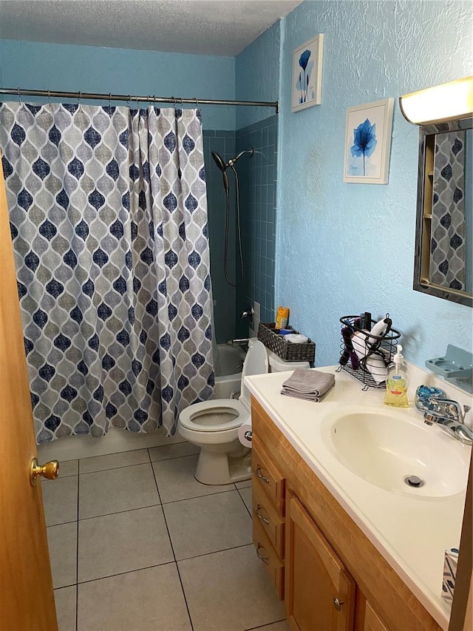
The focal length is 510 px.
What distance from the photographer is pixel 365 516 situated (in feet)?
3.89

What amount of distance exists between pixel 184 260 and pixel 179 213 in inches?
10.4

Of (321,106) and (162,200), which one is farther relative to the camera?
(162,200)

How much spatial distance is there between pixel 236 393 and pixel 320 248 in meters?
1.22

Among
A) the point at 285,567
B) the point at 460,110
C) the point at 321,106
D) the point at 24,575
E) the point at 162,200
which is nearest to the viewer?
the point at 24,575

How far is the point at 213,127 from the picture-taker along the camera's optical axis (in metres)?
3.55

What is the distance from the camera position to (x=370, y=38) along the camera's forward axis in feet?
6.29

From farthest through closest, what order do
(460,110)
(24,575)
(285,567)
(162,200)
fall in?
(162,200) > (285,567) > (460,110) > (24,575)

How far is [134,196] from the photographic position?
2.80 m

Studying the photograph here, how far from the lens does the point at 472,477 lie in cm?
60

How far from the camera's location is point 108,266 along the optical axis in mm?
2820

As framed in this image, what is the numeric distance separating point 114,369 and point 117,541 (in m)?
0.97

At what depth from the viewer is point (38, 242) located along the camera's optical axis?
8.88 ft

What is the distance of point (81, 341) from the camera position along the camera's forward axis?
2914 mm

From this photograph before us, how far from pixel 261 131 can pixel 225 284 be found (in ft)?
3.84

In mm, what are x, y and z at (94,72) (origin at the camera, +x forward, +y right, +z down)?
(3215, -897, -1529)

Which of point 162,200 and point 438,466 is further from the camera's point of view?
point 162,200

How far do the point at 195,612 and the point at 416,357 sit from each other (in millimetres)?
1302

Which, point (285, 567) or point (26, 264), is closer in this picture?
point (285, 567)

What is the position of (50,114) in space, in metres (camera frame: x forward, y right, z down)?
(2.58, -0.94, -1.02)

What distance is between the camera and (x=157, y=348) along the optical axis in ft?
9.98

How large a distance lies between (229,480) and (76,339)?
1.17 meters

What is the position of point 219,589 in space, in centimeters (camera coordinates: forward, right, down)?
(210, -7, 113)
